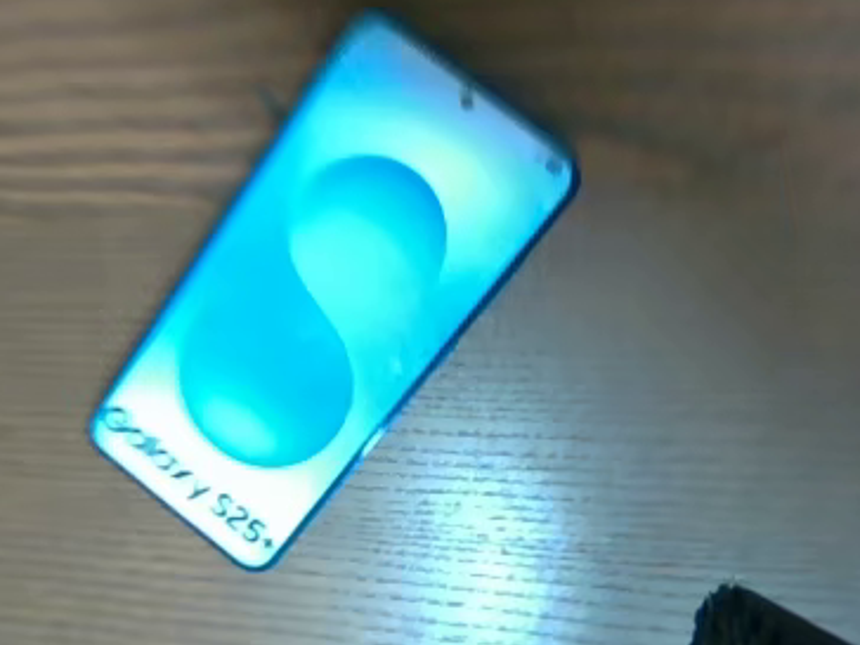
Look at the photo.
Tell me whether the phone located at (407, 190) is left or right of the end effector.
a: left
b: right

b

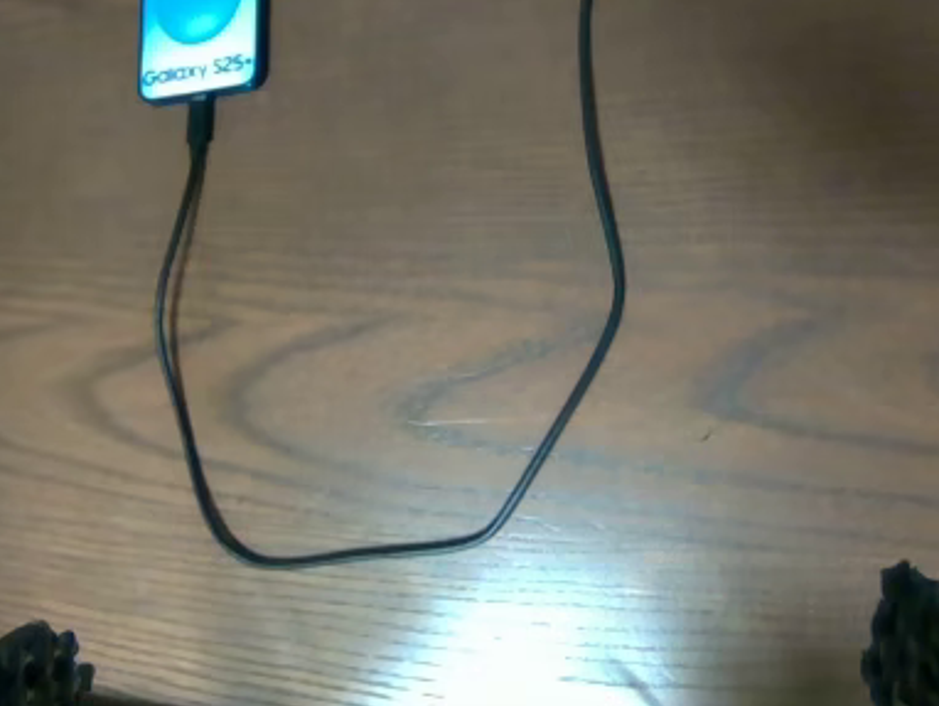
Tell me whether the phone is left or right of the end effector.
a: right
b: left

b

